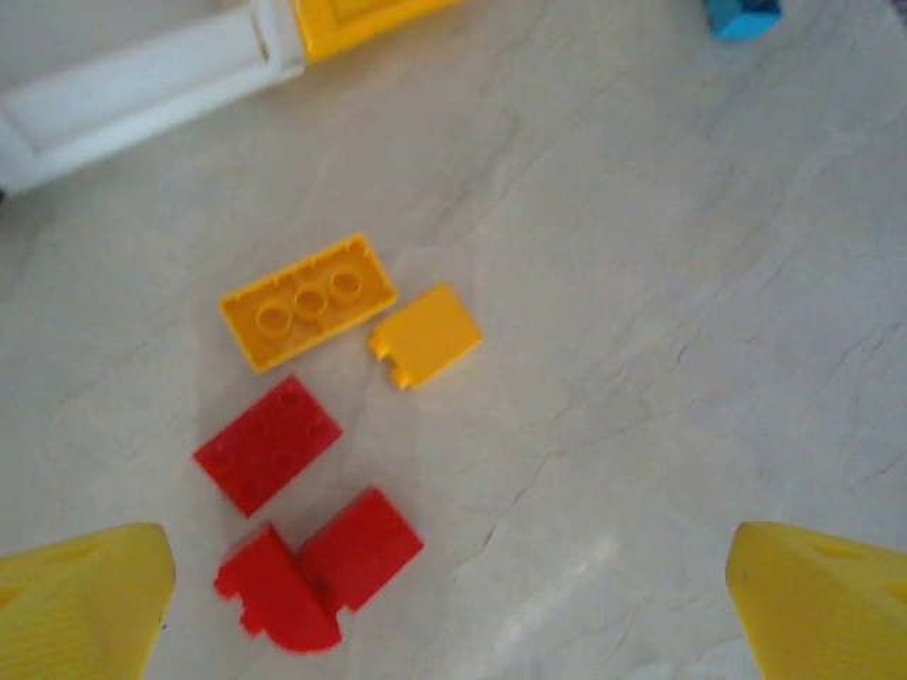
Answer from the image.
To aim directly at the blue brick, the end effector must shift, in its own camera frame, up.
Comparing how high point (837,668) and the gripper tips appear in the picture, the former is lower.
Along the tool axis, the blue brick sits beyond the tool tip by 297mm.
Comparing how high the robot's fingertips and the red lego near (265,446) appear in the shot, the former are lower.
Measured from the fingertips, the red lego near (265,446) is 135mm away.
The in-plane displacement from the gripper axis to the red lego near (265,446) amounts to 68mm to the left and 55mm down.
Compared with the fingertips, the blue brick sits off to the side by 165mm to the right.
